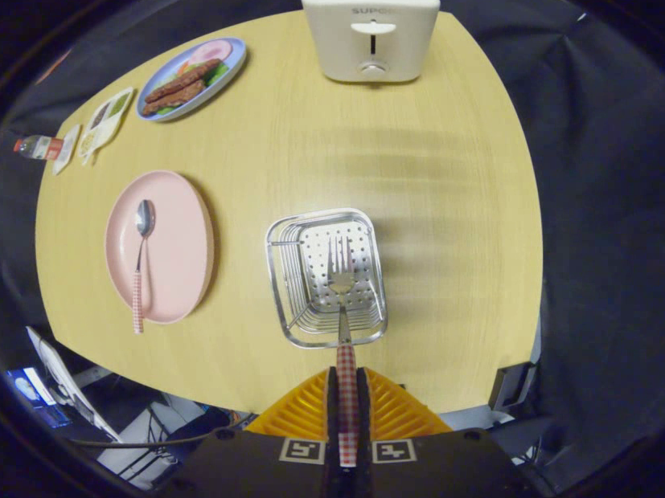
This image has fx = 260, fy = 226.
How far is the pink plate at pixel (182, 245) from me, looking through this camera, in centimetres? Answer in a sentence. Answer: In this image, the depth of the pink plate at pixel (182, 245) is roughly 28.6 cm.
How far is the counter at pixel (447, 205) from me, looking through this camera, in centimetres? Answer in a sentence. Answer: In this image, the depth of the counter at pixel (447, 205) is roughly 25.9 cm.
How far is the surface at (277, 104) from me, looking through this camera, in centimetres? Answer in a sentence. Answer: In this image, the depth of the surface at (277, 104) is roughly 27.6 cm.
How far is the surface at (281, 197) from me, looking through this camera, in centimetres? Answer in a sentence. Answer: In this image, the depth of the surface at (281, 197) is roughly 28.0 cm.
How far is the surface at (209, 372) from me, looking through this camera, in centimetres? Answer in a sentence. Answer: In this image, the depth of the surface at (209, 372) is roughly 29.0 cm.
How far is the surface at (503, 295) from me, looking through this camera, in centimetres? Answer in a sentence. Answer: In this image, the depth of the surface at (503, 295) is roughly 24.9 cm.
